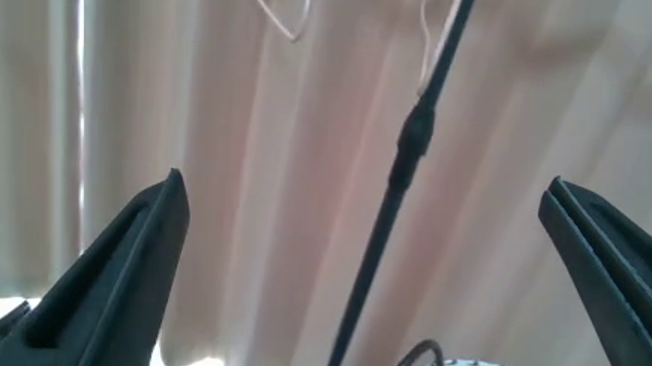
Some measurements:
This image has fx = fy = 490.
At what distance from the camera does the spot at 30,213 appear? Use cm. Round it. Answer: 90
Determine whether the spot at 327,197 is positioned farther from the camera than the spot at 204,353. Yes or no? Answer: no
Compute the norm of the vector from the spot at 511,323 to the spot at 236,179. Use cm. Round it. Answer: 55
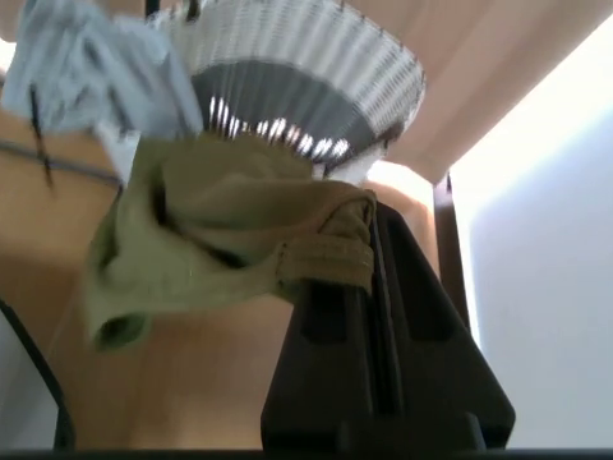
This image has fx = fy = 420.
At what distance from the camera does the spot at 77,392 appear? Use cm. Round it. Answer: 68
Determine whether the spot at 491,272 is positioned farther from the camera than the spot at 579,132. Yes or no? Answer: yes
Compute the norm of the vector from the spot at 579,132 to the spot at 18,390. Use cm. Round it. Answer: 96
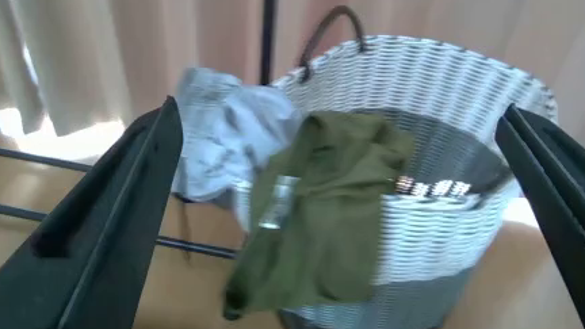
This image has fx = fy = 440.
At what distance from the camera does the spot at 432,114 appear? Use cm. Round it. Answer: 77
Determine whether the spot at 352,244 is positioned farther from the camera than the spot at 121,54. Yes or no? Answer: no
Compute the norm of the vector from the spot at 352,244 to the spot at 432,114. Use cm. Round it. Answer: 44
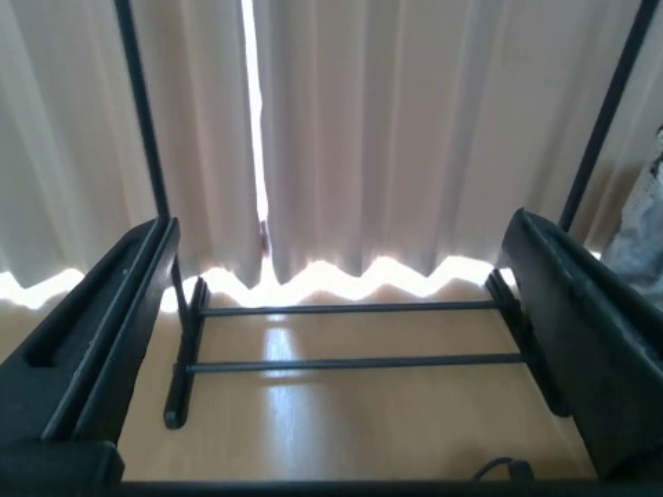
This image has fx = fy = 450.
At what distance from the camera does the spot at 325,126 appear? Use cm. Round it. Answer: 87
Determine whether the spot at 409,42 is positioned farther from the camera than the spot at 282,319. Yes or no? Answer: no
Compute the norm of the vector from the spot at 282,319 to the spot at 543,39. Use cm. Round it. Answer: 74
